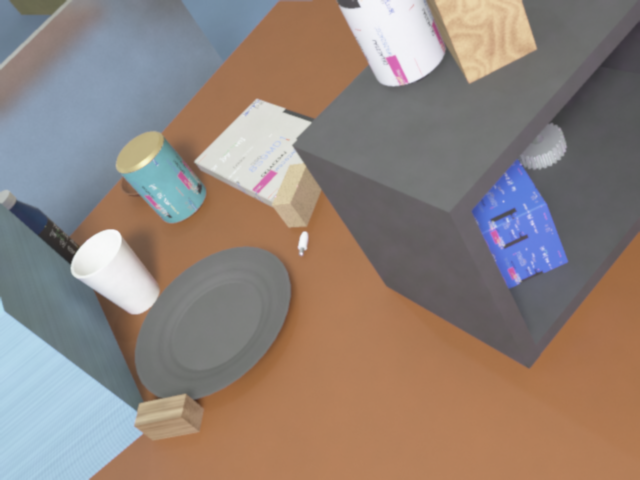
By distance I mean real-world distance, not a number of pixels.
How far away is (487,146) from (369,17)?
0.441 ft

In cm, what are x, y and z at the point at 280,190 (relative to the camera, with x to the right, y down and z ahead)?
(-4.7, -5.9, 86.1)

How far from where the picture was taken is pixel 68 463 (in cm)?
74.7

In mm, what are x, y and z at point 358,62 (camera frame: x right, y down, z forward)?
(55, -255, 1044)

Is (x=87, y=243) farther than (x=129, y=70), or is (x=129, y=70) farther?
(x=129, y=70)

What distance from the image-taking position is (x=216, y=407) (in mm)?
751

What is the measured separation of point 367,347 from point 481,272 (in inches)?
8.39

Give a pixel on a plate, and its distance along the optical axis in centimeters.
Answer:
(212, 323), 82.9 centimeters

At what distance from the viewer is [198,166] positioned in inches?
41.21

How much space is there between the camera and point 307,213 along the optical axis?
868 mm

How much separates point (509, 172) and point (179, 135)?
65.1 cm

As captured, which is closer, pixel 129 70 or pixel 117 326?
pixel 117 326

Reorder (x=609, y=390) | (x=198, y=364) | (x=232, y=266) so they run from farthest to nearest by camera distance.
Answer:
(x=232, y=266), (x=198, y=364), (x=609, y=390)

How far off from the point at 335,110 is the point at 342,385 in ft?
0.86

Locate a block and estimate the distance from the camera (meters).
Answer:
[169,417], 0.726 meters

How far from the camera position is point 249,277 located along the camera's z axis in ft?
2.77

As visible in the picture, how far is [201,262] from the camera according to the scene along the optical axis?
889 millimetres

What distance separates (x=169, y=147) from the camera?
3.105ft

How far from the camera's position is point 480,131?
518 mm
